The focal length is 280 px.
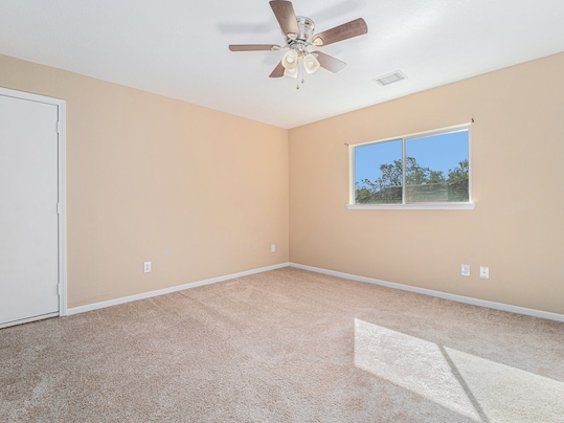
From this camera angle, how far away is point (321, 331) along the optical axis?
2454 mm

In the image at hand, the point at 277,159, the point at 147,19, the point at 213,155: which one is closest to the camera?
the point at 147,19

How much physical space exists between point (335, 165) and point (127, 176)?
2.89 metres

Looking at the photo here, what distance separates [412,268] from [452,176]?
1.22 meters

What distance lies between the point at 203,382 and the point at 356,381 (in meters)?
0.95

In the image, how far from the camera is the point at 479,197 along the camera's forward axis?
9.94 feet

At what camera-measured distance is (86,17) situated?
80.5 inches

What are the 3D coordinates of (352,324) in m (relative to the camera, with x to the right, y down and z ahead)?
(0.66, 1.05, 2.60)

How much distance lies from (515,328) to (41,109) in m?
4.86

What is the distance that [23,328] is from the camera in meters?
2.51

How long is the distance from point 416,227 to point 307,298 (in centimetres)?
164

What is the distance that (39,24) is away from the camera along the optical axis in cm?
212

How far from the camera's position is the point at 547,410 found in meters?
1.50

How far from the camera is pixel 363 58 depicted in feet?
8.62

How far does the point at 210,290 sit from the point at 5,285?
197 cm

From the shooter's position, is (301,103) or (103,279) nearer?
(103,279)

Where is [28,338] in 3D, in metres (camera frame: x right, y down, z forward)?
(-2.11, 1.06, 2.31)

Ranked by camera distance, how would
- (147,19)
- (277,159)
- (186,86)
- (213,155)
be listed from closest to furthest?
(147,19), (186,86), (213,155), (277,159)

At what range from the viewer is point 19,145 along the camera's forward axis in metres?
2.59

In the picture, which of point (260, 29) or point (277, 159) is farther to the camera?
point (277, 159)

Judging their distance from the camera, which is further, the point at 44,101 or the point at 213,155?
the point at 213,155

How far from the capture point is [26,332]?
2.42 meters

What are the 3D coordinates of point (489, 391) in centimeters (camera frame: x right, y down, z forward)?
(123, 106, 166)
